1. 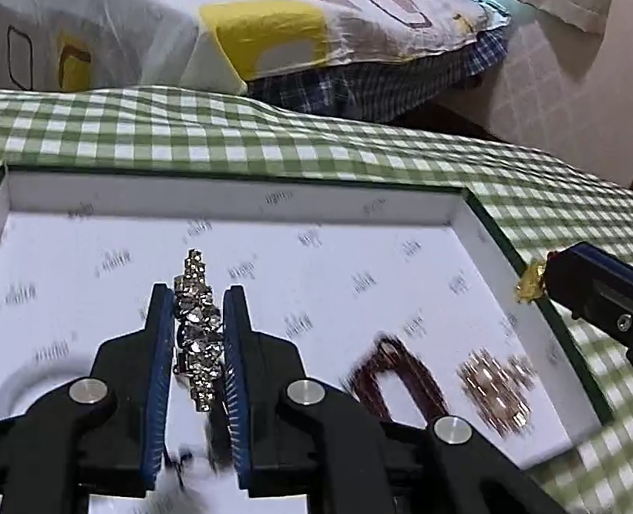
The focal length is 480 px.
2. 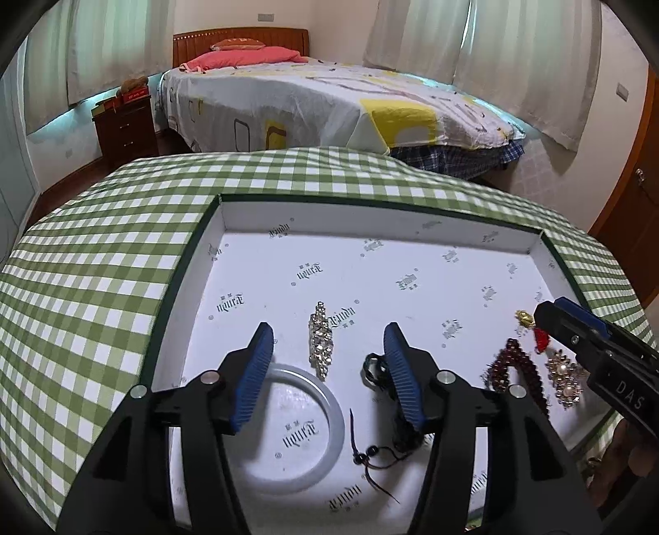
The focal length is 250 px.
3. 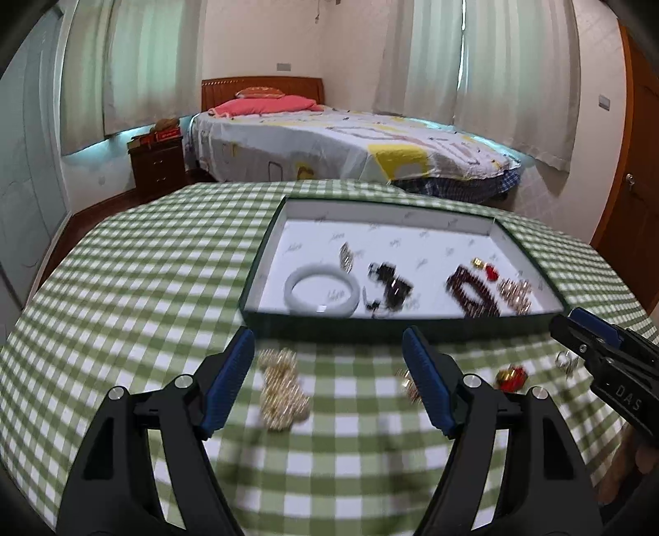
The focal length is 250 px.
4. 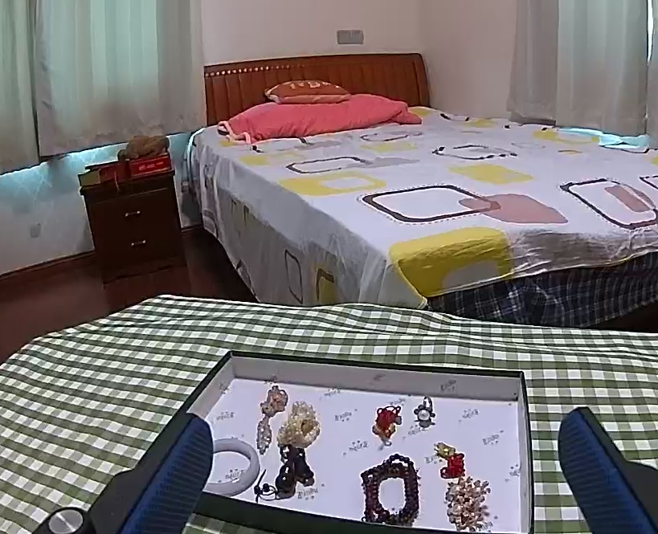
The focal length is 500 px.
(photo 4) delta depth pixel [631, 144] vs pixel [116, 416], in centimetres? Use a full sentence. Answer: The depth of pixel [631, 144] minus the depth of pixel [116, 416] comes out to 112.4 cm.
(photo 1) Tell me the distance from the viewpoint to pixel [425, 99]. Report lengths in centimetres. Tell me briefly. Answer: Looking through the camera, pixel [425, 99] is about 114.8 cm away.
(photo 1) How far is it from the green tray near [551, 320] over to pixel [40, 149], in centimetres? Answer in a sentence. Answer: The distance from the green tray near [551, 320] to pixel [40, 149] is 37.1 cm.
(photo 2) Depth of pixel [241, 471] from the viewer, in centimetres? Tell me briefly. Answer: The z-distance from the camera to pixel [241, 471] is 8.5 cm.
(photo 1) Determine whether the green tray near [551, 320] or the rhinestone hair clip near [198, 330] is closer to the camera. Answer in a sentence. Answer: Of the two, the green tray near [551, 320] and the rhinestone hair clip near [198, 330], the one nearest the camera is the rhinestone hair clip.
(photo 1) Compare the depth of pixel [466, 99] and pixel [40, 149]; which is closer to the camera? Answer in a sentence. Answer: From the camera's viewpoint, the closer of pixel [466, 99] and pixel [40, 149] is pixel [40, 149].
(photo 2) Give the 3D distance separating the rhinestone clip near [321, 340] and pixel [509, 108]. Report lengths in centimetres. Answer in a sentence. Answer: Pixel [509, 108] lies at a distance from the rhinestone clip near [321, 340] of about 163.6 cm.
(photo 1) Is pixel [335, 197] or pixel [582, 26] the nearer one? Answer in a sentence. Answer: Of pixel [335, 197] and pixel [582, 26], the one in front from the camera's view is pixel [335, 197].
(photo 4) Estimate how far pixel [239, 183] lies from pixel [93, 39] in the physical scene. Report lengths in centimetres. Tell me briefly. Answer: Between pixel [93, 39] and pixel [239, 183], the distance is 137.9 cm.
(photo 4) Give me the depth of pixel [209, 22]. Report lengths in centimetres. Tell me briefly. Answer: Pixel [209, 22] has a depth from the camera of 237.5 cm.
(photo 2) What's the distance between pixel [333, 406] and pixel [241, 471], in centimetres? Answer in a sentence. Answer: Measured in 3D, the distance from pixel [333, 406] to pixel [241, 471] is 5.8 cm.
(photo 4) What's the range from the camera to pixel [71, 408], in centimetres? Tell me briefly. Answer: Pixel [71, 408] sits 52.1 cm from the camera.
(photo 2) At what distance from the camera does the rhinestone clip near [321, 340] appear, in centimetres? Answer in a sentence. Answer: The rhinestone clip near [321, 340] lies at roughly 14.2 cm from the camera.
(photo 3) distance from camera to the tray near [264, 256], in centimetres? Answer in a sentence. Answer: From the lens, the tray near [264, 256] is about 24.0 cm away.
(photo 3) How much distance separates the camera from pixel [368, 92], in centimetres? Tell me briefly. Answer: Along the camera's viewing axis, pixel [368, 92] is 194.5 cm out.
